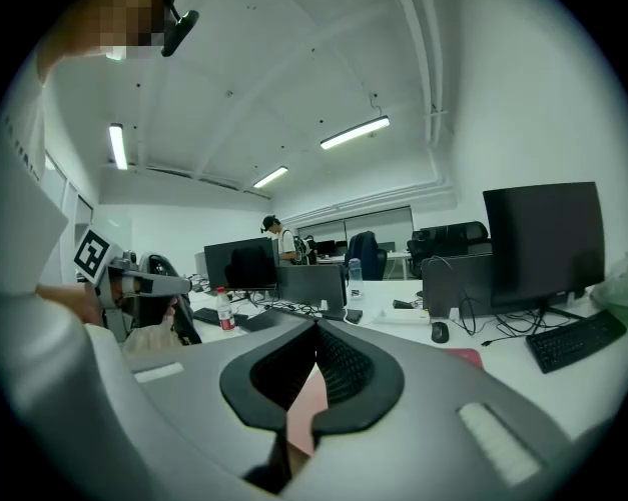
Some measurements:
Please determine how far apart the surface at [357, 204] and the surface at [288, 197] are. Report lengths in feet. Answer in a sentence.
The surface at [357, 204] and the surface at [288, 197] sit about 8.1 ft from each other.
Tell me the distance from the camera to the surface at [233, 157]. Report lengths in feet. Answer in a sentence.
From the lens, the surface at [233, 157] is about 10.2 ft away.
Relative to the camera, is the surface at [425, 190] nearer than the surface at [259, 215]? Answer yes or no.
Yes
